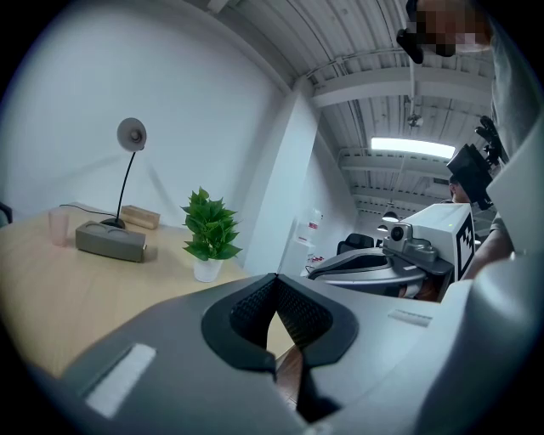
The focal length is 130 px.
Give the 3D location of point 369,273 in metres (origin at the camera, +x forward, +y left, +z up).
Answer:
(0.087, -0.080, -0.049)

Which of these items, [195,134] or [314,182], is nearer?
[195,134]

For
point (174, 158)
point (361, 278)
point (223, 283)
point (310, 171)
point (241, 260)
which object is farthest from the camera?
point (310, 171)

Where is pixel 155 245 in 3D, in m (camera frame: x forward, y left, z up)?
(0.437, 0.519, -0.131)

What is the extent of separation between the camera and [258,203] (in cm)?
108.5

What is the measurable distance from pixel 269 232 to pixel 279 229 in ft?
0.454

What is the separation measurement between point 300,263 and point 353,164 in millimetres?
2645

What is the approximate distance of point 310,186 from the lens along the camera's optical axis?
205.7 cm

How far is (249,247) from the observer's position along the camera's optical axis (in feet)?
3.419

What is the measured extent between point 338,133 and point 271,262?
2677 mm

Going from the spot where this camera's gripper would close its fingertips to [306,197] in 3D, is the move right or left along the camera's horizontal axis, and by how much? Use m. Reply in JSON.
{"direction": "right", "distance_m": 0.522}

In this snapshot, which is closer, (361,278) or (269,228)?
(361,278)

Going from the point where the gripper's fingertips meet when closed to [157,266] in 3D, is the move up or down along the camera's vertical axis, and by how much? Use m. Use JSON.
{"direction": "down", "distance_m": 0.116}

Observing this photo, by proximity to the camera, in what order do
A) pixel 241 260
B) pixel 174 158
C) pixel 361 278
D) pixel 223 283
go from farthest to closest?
pixel 241 260 → pixel 174 158 → pixel 223 283 → pixel 361 278

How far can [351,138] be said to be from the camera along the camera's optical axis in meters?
2.157

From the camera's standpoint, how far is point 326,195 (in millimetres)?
2602

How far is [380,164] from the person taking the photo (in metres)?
2.267

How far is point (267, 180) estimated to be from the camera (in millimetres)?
1091

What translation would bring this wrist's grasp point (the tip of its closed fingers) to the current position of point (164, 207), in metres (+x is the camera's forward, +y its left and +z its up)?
(0.608, 0.749, 0.106)

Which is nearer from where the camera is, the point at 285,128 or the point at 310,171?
the point at 285,128

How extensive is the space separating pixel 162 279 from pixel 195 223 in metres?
0.199

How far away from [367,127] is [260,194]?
7.757 ft

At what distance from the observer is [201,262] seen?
0.346m

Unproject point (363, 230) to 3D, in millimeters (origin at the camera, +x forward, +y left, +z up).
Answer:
(4219, -3370, -574)

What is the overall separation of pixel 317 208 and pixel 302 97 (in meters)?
1.813

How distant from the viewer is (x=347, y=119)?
1750 millimetres

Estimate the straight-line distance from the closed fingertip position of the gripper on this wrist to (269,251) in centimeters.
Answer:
115.3
